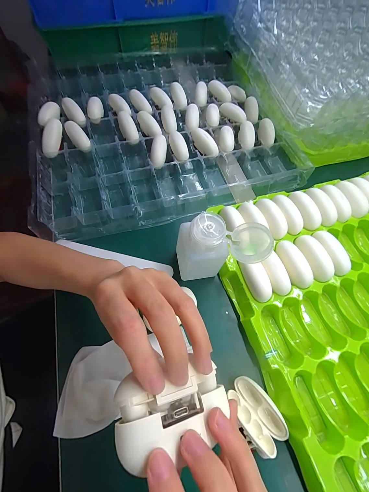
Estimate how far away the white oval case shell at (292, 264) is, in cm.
27.6
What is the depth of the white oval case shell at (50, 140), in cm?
35.5
